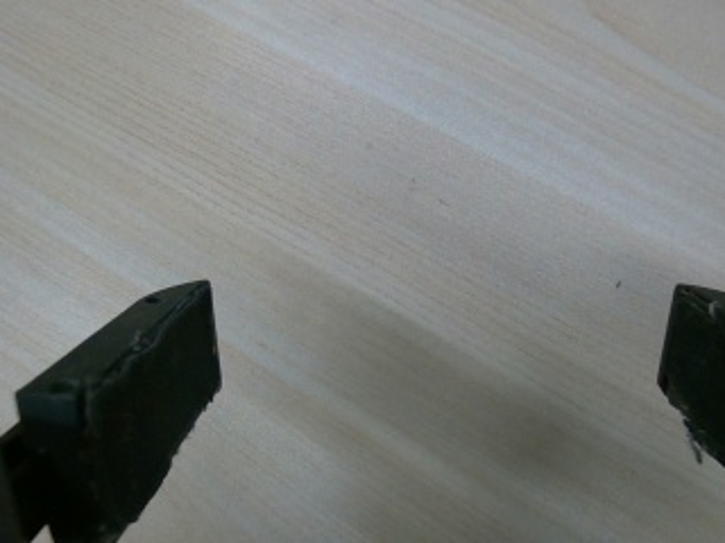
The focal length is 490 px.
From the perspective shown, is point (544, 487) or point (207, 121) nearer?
point (544, 487)

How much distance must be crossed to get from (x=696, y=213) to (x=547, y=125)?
0.05 metres

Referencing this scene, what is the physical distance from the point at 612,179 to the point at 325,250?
0.08 m

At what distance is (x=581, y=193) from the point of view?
131 mm

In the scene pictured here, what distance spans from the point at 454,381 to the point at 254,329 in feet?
0.18

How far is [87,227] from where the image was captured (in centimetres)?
14.9

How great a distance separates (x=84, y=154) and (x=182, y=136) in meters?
0.03

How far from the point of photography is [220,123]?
14.9 centimetres

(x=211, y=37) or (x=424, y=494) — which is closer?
(x=424, y=494)

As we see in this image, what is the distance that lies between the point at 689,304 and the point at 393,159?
0.09 meters

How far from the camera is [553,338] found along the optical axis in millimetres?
125

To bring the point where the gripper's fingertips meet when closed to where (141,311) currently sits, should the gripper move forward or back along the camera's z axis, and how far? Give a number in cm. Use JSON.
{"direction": "back", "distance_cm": 3.2}

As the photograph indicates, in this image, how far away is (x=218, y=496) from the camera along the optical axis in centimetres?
13.0

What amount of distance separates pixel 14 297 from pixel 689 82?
202mm

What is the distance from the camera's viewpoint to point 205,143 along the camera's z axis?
0.487 feet

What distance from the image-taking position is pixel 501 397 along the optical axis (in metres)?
0.12

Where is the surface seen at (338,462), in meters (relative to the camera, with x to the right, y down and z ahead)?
(-0.006, 0.049, 0.127)

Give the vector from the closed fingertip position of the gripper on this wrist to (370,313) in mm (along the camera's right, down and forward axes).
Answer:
(-14, 5, 21)

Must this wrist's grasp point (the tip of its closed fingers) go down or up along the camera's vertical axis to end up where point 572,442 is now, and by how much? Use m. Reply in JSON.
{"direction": "down", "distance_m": 0.037}

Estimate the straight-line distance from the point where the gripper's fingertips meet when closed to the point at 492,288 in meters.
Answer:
0.03

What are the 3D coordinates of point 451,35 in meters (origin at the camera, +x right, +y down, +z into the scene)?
(0.027, -0.070, 0.144)

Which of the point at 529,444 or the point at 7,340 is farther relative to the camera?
the point at 7,340

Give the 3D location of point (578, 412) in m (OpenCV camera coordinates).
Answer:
(0.055, 0.036, 0.121)

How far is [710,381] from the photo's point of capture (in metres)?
0.07

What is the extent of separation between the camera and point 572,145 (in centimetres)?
13.3
